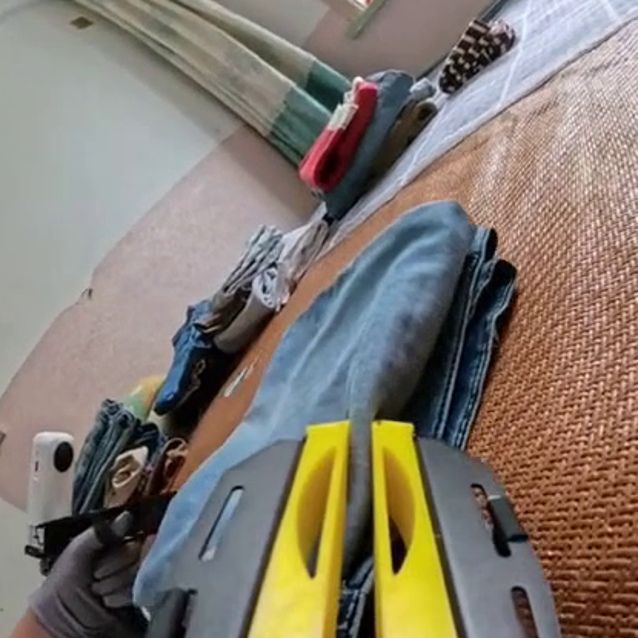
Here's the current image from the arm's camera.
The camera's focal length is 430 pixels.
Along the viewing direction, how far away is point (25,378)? 173.7 cm
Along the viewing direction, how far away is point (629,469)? 13.6 cm
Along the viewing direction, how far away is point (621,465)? 14.1 cm
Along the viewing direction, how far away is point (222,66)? 258.5 cm
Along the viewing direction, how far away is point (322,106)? 248.4 cm
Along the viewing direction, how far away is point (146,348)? 202.3 cm
